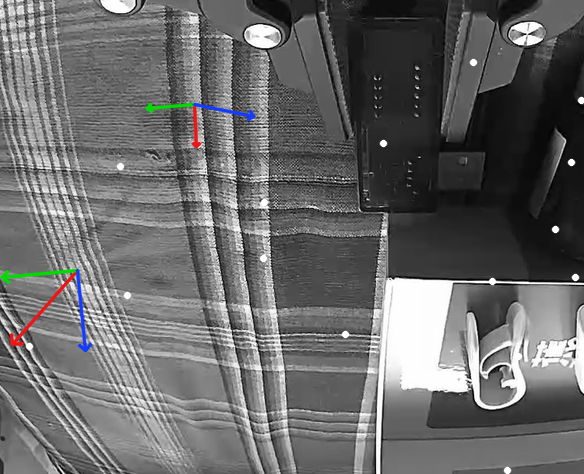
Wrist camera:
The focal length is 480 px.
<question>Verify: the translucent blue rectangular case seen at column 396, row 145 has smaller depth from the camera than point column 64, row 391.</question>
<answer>yes</answer>
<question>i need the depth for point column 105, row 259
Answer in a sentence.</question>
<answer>From the lens, point column 105, row 259 is about 0.182 m away.</answer>
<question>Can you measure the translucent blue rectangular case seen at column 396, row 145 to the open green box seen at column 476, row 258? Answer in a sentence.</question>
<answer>The distance from the translucent blue rectangular case seen at column 396, row 145 to the open green box seen at column 476, row 258 is 0.037 m.</answer>
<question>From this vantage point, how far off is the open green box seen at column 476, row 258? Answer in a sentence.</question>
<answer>The open green box seen at column 476, row 258 sits 0.121 m from the camera.</answer>
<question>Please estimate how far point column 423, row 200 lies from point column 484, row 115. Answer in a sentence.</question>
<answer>The direct distance between point column 423, row 200 and point column 484, row 115 works out to 0.030 m.</answer>
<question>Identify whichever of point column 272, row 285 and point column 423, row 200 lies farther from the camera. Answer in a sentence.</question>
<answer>Of point column 272, row 285 and point column 423, row 200, the one sitting further away is point column 272, row 285.</answer>
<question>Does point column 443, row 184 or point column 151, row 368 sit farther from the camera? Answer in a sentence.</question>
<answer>Out of point column 443, row 184 and point column 151, row 368, the one further from the camera is point column 151, row 368.</answer>
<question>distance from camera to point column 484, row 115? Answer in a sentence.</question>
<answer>The distance between the lens and point column 484, row 115 is 0.124 m.</answer>
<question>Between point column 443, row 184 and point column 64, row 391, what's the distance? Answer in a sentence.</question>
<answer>Taking depth into account, point column 443, row 184 and point column 64, row 391 are 0.255 m apart.</answer>
